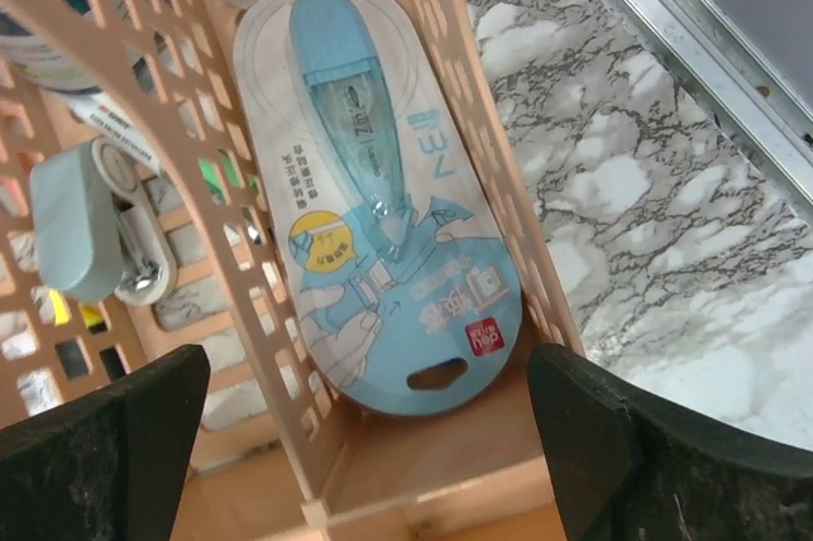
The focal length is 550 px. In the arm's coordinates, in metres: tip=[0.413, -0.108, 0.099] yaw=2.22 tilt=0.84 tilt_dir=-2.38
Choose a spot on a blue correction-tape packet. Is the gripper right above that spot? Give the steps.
Blue correction-tape packet: at (378, 209)
Going straight down, the gripper lands at: (386, 335)
Offset right in the picture ≈ -0.003 m
Offset up in the picture ≈ 0.044 m
Picture right, in the arm's axes = (cos(yaw), sin(yaw)) = (cos(2.22), sin(2.22)) = (-0.605, 0.797)
Picture up, in the arm's axes = (-sin(yaw), cos(yaw)) = (-0.797, -0.605)
Move = offset right × picture right + offset up × picture up = -0.003 × (-0.605, 0.797) + 0.044 × (-0.797, -0.605) = (-0.033, -0.029) m
Target = tip + move = (0.413, -0.108) + (-0.033, -0.029) = (0.380, -0.137) m
Distance to move = √((-0.033)² + (-0.029)²) = 0.044 m
Lined up (within 0.02 m)? 0.044 ≥ 0.02, so no
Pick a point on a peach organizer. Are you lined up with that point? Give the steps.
Peach organizer: at (359, 487)
Going straight down, the gripper lands at: (386, 335)
Offset right in the picture ≈ -0.004 m
Offset up in the picture ≈ -0.041 m
Picture right, in the arm's axes = (cos(yaw), sin(yaw)) = (cos(2.22), sin(2.22)) = (-0.605, 0.797)
Picture up, in the arm's axes = (-sin(yaw), cos(yaw)) = (-0.797, -0.605)
Move = offset right × picture right + offset up × picture up = -0.004 × (-0.605, 0.797) + (-0.041) × (-0.797, -0.605) = (0.035, 0.022) m
Target = tip + move = (0.413, -0.108) + (0.035, 0.022) = (0.448, -0.086) m
Distance to move = √(0.035² + 0.022²) = 0.041 m
Lined up (within 0.02 m)? 0.041 ≥ 0.02, so no
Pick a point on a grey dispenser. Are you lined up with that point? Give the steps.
Grey dispenser: at (94, 221)
Going straight down, the gripper lands at: (386, 335)
Offset right in the picture ≈ -0.105 m
Offset up in the picture ≈ 0.041 m
Picture right, in the arm's axes = (cos(yaw), sin(yaw)) = (cos(2.22), sin(2.22)) = (-0.605, 0.797)
Picture up, in the arm's axes = (-sin(yaw), cos(yaw)) = (-0.797, -0.605)
Move = offset right × picture right + offset up × picture up = -0.105 × (-0.605, 0.797) + 0.041 × (-0.797, -0.605) = (0.031, -0.108) m
Target = tip + move = (0.413, -0.108) + (0.031, -0.108) = (0.444, -0.216) m
Distance to move = √(0.031² + (-0.108)²) = 0.112 m
Lined up (within 0.02 m)? 0.112 ≥ 0.02, so no
